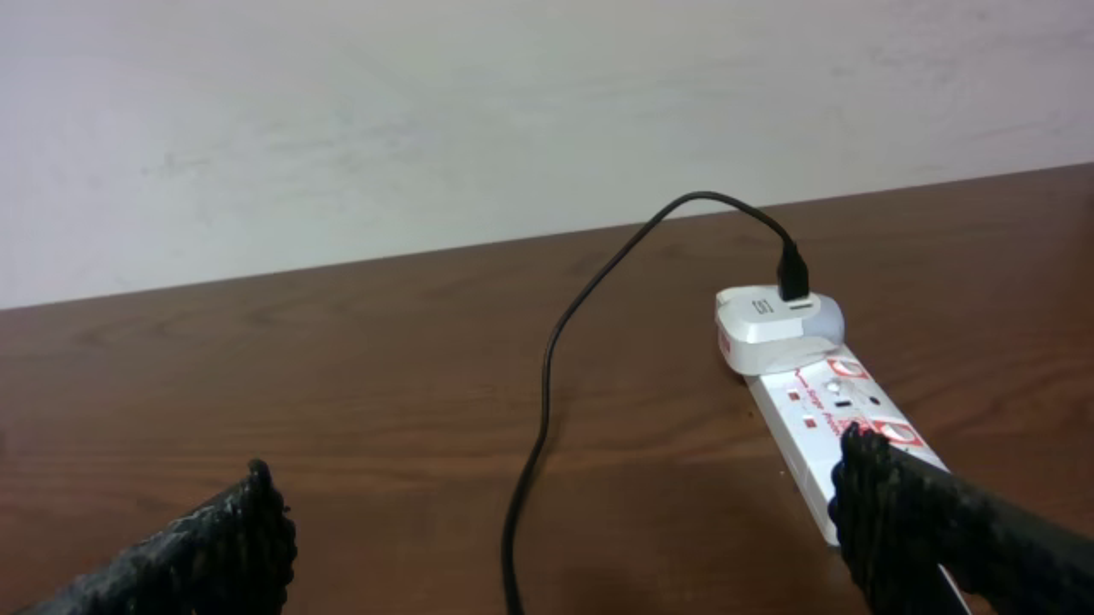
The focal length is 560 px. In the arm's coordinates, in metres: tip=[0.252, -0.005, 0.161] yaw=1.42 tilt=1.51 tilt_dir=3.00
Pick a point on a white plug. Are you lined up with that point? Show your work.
White plug: pixel (776, 333)
Going straight down, the gripper lands: below the image
Offset right in the image ≈ 0.121 m
Offset up in the image ≈ 0.210 m
Image right, in the arm's axes = (cos(yaw), sin(yaw)) = (cos(1.42), sin(1.42)) = (0.150, 0.989)
Image up, in the arm's axes = (-sin(yaw), cos(yaw)) = (-0.989, 0.150)
Move = offset right × image right + offset up × image up = 0.121 × (0.150, 0.989) + 0.210 × (-0.989, 0.150) = (-0.190, 0.151) m
Target = tip + move = (0.252, -0.005) + (-0.190, 0.151) = (0.062, 0.146) m
Distance to move = √((-0.190)² + 0.151²) = 0.243 m
Lined up (within 0.02 m)? 0.243 ≥ 0.02, so no
